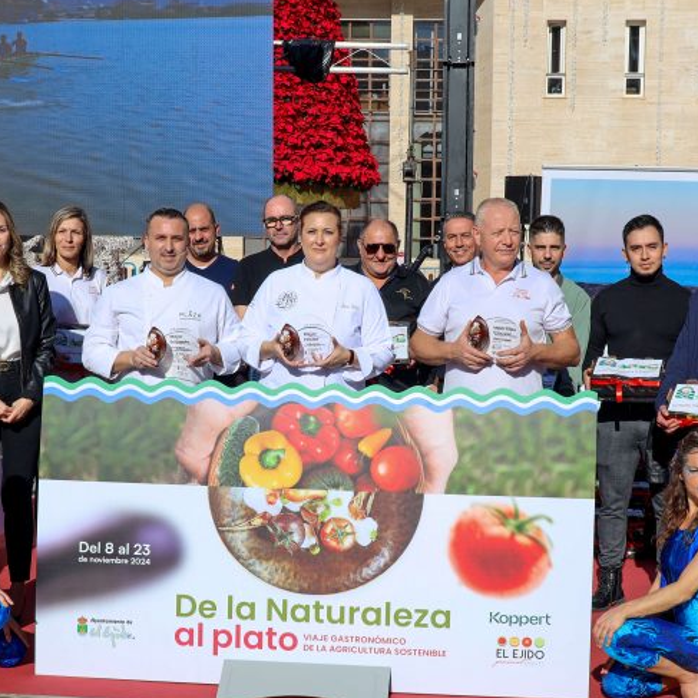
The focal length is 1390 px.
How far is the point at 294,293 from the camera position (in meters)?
6.00

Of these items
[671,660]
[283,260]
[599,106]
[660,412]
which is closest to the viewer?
[671,660]

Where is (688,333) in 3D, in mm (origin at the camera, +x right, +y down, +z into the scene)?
(1537, -70, 6327)

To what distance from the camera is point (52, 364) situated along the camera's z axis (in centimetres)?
628

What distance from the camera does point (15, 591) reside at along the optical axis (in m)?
6.62

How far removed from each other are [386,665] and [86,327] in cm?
260

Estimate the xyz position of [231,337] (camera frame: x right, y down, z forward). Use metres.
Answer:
(-0.51, -0.05, 6.05)

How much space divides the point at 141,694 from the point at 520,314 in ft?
7.48

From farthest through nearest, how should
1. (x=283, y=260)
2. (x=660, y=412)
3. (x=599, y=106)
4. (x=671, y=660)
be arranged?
(x=599, y=106)
(x=283, y=260)
(x=660, y=412)
(x=671, y=660)

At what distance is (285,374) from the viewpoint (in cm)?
595

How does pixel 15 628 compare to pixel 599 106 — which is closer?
pixel 15 628

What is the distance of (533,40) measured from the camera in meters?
30.6

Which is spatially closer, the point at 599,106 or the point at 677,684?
the point at 677,684

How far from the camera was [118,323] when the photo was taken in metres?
6.09

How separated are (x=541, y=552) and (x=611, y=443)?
1.67 metres

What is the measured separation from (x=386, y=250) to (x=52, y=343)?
1.92m

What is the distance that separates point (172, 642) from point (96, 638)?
313 mm

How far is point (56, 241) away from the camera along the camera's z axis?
23.1ft

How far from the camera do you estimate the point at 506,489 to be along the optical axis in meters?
5.34

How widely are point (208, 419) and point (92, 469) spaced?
0.51 metres

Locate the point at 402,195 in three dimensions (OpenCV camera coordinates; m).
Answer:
(1.24, -3.60, 32.73)

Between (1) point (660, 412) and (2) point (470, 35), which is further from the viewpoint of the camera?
(2) point (470, 35)

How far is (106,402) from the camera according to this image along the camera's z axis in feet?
18.0
